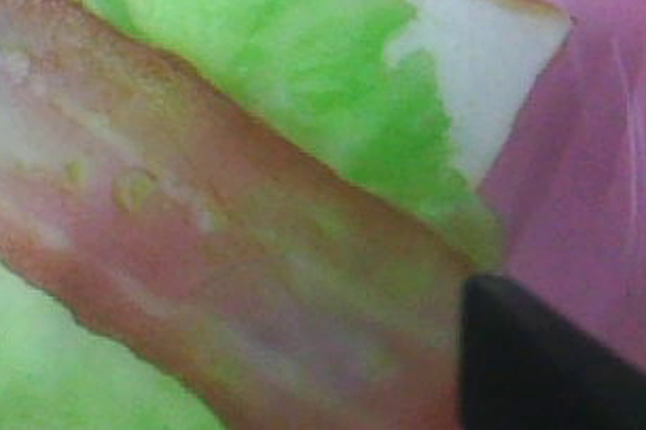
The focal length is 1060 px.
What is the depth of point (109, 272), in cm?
17.3
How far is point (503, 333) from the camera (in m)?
0.105
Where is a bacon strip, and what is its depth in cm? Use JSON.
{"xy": [49, 136], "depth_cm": 17.6}
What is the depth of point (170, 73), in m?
0.176
